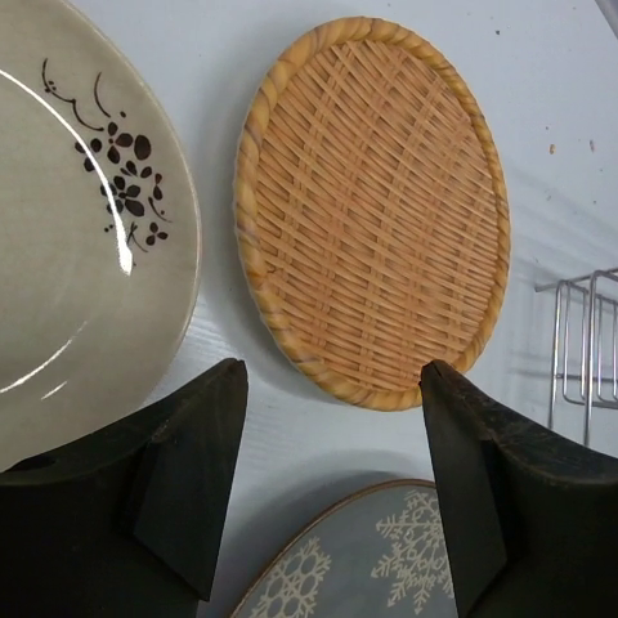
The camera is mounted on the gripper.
Input: which is closer to the gripper fingertips, the orange woven-look plate at pixel x=371, y=196 or the cream round plate at pixel x=68, y=283?
[a] the cream round plate
[b] the orange woven-look plate
Output: a
Input: To put the large grey deer plate at pixel x=371, y=556 where the cream round plate at pixel x=68, y=283 is, should it go right or left in the photo?
[a] left
[b] right
Output: a
Input: depth check: moving the large grey deer plate at pixel x=371, y=556 to the cream round plate at pixel x=68, y=283, does it go closer to the camera or farther from it?
[a] farther
[b] closer
Output: b
Input: To reach the large grey deer plate at pixel x=371, y=556, which vertical direction in the picture must the orange woven-look plate at pixel x=371, y=196 travel?
[a] down
[b] up
Output: a
